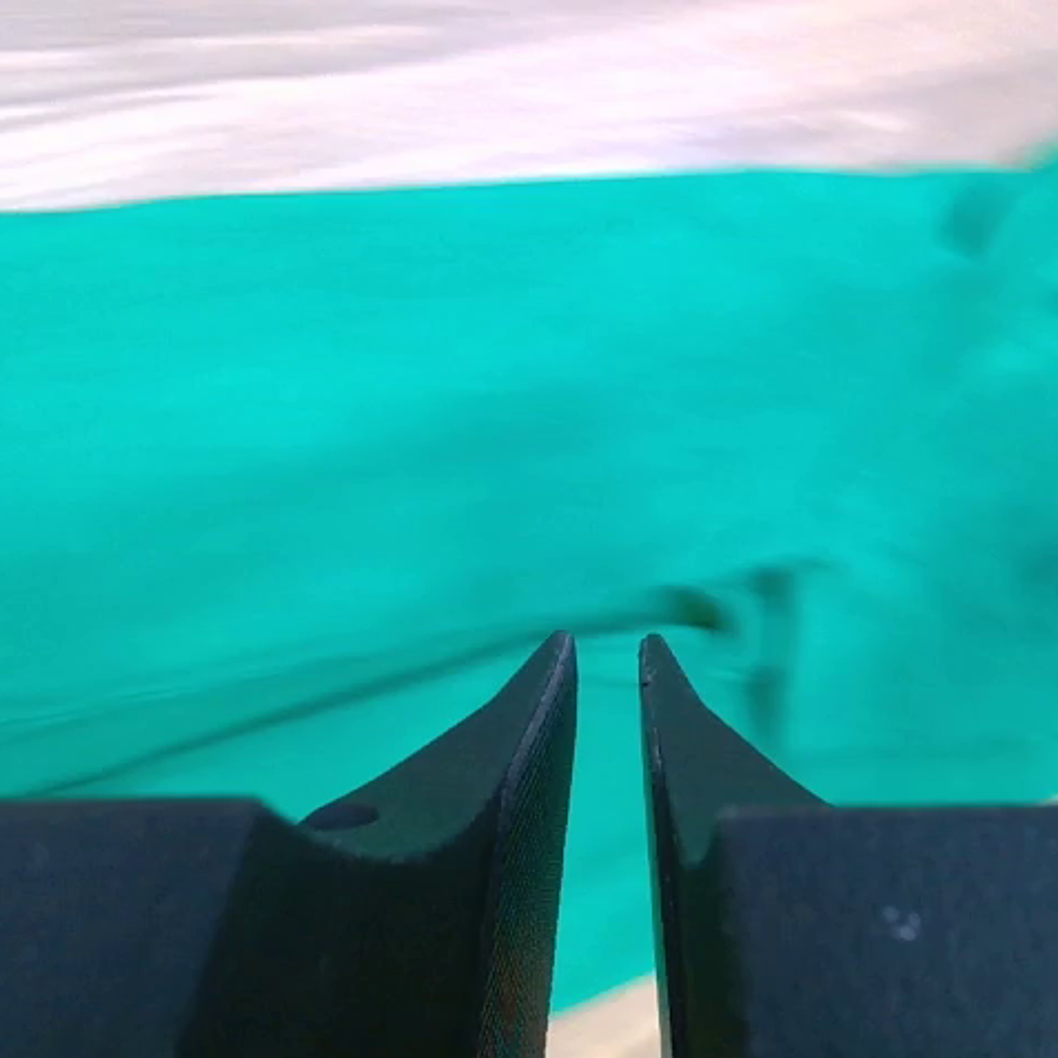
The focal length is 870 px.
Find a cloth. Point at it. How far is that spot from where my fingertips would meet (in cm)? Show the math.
Where the fingertips would meet: at (603, 652), depth ~ 14.9 cm
Cloth: at (282, 464), depth ~ 22.0 cm
Ahead = object depth - fingertip depth = 22.0 - 14.9 = 7.1 cm
Right of the fingertips ~ -8.4 cm
Down from the fingertips ~ -3.9 cm
Straight-line distance = sqrt(ahead**2 + right**2 + down**2) = sqrt(7.1**2 + (-8.4)**2 + (-3.9)**2) = 11.7 cm
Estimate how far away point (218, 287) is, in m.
0.212
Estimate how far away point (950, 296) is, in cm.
29.3
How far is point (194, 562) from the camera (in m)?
0.213
